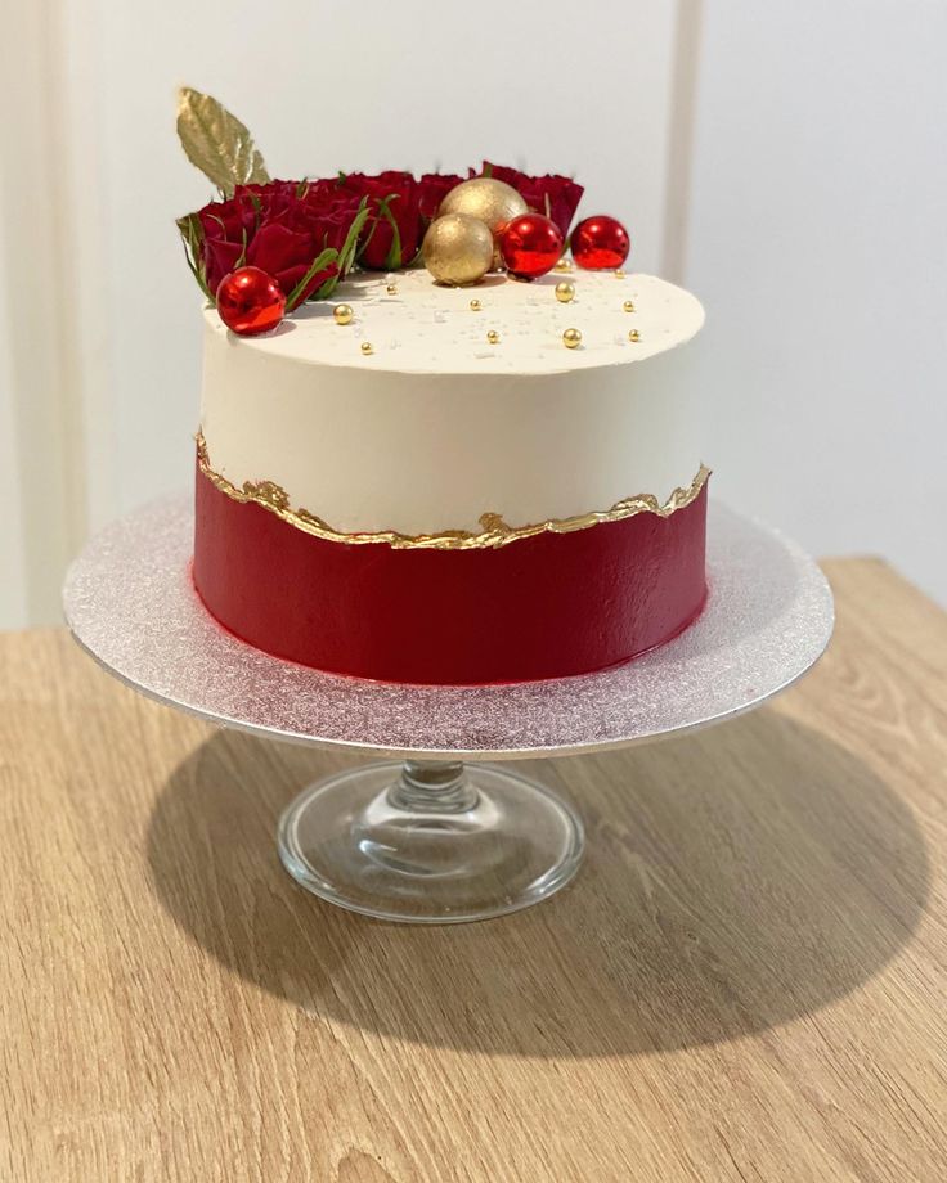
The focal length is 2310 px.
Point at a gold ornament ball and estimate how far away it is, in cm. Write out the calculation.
Pixel: (485, 202)
Opposite edges: (445, 197), (528, 207)
Apparent size = √((528 - 445)² + (207 - 197)²) = 84 px
Physical size ≈ 3.5 cm
Distance = focal length · physical size / apparent size = 2310 · 3.5 / 84 = 96.2 cm
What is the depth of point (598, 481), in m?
0.875
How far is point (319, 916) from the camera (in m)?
0.947
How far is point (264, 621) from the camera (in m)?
0.897
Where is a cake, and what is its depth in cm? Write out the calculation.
Pixel: (456, 476)
Opposite edges: (197, 495), (699, 457)
Apparent size = √((699 - 197)² + (495 - 457)²) = 503 px
Physical size ≈ 19.0 cm
Distance = focal length · physical size / apparent size = 2310 · 19.0 / 503 = 87.3 cm
